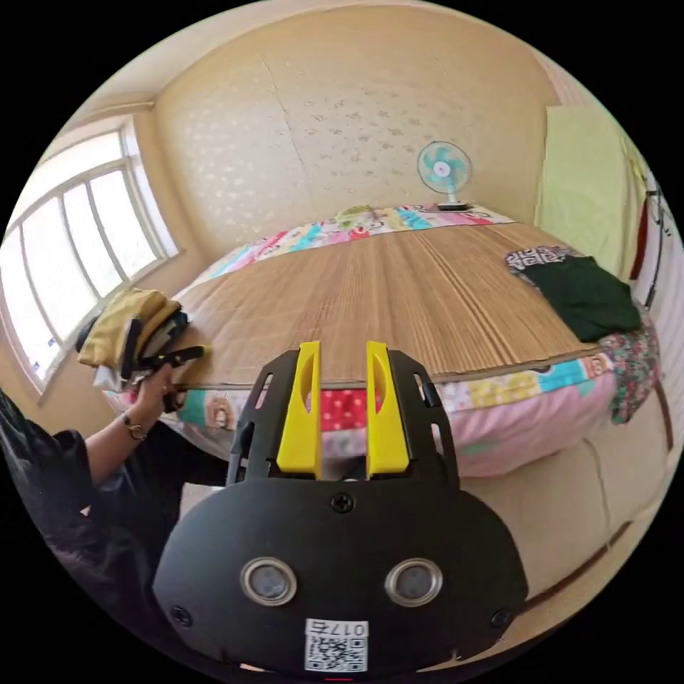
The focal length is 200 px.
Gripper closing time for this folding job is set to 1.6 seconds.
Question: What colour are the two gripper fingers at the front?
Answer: The gripper fingers are yellow.

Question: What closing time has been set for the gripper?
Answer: 1.6 seconds

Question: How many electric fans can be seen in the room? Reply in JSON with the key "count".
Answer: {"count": 1}

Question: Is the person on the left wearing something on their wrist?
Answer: Yes, a watch or bracelet.

Question: what depth is the colourful patchwork sheet at <513, 388> at
Measure in cm. Just the number.
Answer: 23.1

Question: Looking at this photo, what's the depth of the surface at <353, 206>? Measure in cm. Just the number.
Answer: 146.4

Question: What's the depth to the surface at <449, 355>? Measure in cm. Just the number.
Answer: 30.7

